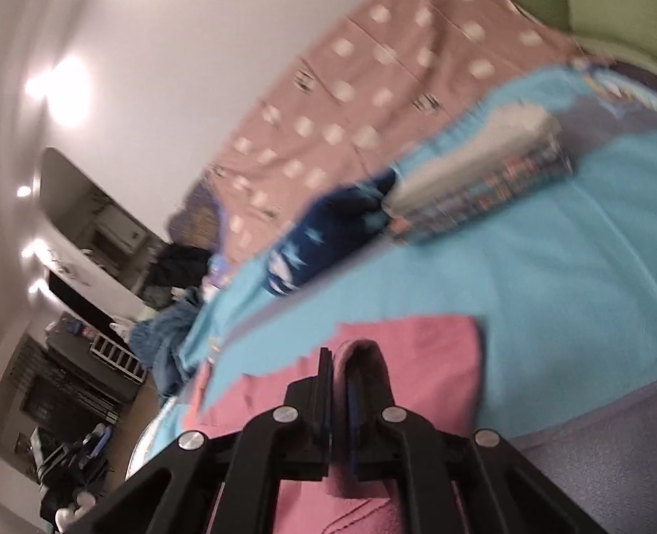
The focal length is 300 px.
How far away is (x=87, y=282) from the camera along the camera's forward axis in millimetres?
2679

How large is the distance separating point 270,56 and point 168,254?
42.79 inches

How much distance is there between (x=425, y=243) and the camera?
327 mm

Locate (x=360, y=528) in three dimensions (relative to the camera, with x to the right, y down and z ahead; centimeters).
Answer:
(2.2, 19.0, 15.7)

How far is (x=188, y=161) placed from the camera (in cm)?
145.6

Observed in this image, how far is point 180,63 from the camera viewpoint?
3.612ft

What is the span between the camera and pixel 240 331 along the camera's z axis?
652mm

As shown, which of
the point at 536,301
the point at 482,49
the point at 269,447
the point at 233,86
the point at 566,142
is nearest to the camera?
the point at 269,447

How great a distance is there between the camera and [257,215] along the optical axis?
110.3cm

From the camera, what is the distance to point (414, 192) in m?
0.324

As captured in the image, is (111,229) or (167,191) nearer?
(167,191)

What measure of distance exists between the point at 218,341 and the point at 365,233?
0.666 meters

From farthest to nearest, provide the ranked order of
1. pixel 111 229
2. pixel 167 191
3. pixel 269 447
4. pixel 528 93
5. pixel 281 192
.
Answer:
pixel 111 229 > pixel 167 191 > pixel 281 192 > pixel 528 93 > pixel 269 447

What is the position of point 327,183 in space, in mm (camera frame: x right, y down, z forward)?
(-2, -235, 828)

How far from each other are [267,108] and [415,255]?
1109 millimetres

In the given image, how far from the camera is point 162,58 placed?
1.079 metres

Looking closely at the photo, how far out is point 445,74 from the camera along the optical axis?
0.695 m

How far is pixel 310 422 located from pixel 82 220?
14.795 ft

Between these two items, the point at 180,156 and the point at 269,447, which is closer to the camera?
the point at 269,447

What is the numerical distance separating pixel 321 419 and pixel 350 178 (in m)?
0.756

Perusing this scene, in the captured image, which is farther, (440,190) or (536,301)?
(440,190)

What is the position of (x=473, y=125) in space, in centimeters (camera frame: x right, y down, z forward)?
(31.5, -31.3, 55.3)

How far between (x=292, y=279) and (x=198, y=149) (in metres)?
1.205
